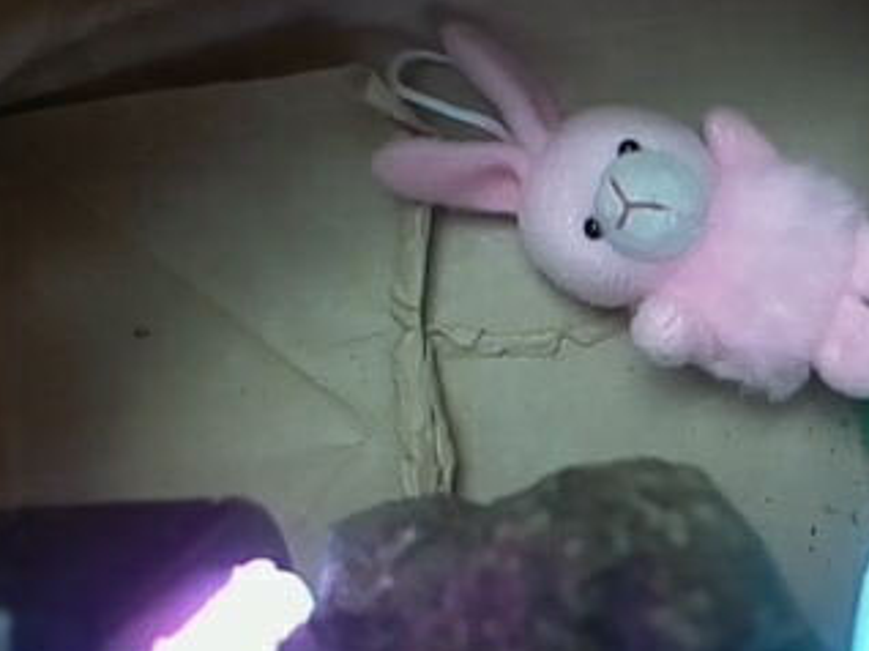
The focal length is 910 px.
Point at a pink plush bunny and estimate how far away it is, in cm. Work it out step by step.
Pixel: (750, 263)
Endpoints: (630, 306), (732, 113)
Apparent size = √((732 - 630)² + (306 - 113)²) = 218 px
True size ≈ 4.3 cm
Distance from the camera = focal length × true size / apparent size = 910 × 4.3 / 218 = 17.9 cm
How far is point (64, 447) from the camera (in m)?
0.185
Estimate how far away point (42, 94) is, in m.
0.186
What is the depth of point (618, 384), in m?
0.191
